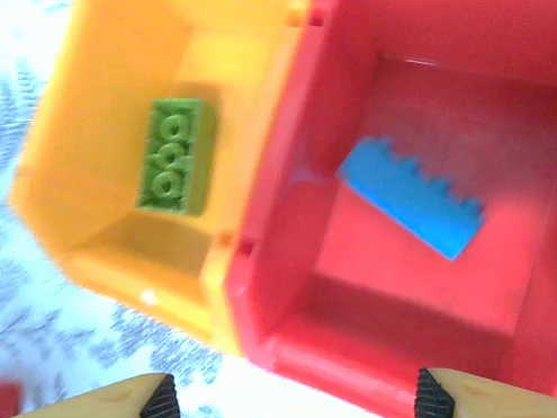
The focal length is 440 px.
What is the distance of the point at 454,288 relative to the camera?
0.668 feet

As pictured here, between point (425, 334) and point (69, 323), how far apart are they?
0.723 ft

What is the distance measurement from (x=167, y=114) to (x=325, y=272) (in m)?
0.127

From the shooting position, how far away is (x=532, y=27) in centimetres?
16.3

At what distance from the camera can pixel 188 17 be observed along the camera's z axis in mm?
260

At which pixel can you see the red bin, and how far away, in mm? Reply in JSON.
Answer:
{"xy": [276, 293], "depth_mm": 185}

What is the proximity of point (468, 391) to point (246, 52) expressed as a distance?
22.8 cm

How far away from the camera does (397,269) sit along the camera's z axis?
21.4 centimetres

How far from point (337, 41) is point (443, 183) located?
3.01 inches

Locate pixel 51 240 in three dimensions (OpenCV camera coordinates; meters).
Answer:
(-0.115, 0.016, 0.224)

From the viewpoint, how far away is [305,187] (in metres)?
0.183

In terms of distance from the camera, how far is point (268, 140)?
0.538 ft

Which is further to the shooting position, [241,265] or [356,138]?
[356,138]

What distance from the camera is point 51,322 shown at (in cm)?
28.9

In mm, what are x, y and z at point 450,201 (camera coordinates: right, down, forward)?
(75, -3, 189)

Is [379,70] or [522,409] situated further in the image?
[379,70]

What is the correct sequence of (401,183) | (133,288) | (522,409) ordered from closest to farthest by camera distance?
(522,409) → (401,183) → (133,288)

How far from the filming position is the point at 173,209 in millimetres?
241
